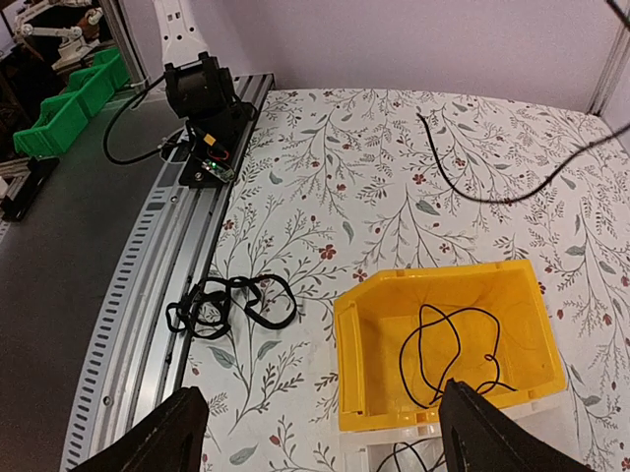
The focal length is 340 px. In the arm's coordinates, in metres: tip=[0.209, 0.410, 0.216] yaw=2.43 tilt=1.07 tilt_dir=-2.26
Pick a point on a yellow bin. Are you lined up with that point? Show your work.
Yellow bin: pixel (377, 317)
Spot straight below the gripper: (334, 432)
Offset right in the picture ≈ 0.047 m
Offset up in the picture ≈ 0.106 m
Picture right, in the arm's axes = (cos(yaw), sin(yaw)) = (cos(2.43), sin(2.43)) = (-0.757, 0.653)
Picture up, in the arm's axes = (-sin(yaw), cos(yaw)) = (-0.653, -0.757)
Move = offset right × picture right + offset up × picture up = 0.047 × (-0.757, 0.653) + 0.106 × (-0.653, -0.757) = (-0.105, -0.050) m
Goal = tip + move = (0.209, 0.410) + (-0.105, -0.050) = (0.104, 0.360) m
Distance to move = √((-0.105)² + (-0.050)²) = 0.116 m
Lined up (within 0.02 m)? 0.116 ≥ 0.02, so no
